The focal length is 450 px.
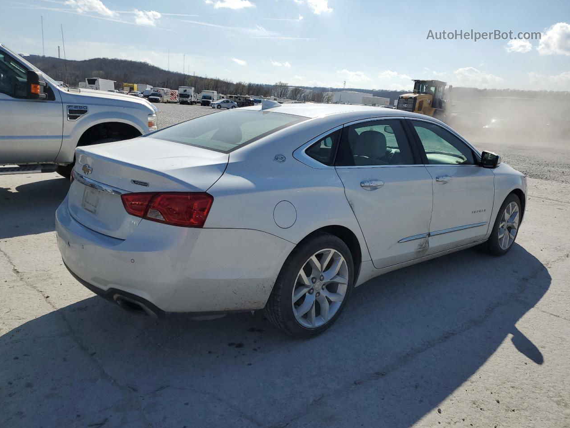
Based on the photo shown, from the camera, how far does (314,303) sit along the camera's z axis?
3168 millimetres

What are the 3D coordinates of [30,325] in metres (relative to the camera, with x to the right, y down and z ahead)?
(-1.77, 0.77, 3.14)

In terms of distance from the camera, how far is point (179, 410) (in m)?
2.42

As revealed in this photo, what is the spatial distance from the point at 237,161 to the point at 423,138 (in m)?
2.00

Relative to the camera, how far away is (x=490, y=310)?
12.7 feet

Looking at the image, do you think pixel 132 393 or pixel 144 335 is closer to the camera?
pixel 132 393

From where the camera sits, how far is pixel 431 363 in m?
3.02

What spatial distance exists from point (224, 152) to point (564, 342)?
2.91 metres

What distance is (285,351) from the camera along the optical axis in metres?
3.04

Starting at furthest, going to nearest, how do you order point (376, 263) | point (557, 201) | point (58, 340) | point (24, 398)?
point (557, 201) → point (376, 263) → point (58, 340) → point (24, 398)

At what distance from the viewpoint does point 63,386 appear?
253cm

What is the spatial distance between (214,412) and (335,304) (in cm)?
123

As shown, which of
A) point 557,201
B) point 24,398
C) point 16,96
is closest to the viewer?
point 24,398

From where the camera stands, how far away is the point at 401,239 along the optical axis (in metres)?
3.71

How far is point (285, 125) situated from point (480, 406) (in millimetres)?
2184

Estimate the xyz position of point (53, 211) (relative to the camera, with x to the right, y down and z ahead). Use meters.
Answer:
(-3.01, -0.04, 5.90)

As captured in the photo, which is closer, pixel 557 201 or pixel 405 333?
pixel 405 333

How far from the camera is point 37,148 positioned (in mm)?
6088

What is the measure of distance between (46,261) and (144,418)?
253 cm

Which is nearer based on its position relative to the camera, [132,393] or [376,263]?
[132,393]

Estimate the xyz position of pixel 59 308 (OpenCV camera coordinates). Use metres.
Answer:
(-1.70, 0.71, 3.42)

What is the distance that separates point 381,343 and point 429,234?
3.95 ft

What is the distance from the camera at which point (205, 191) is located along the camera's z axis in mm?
2537
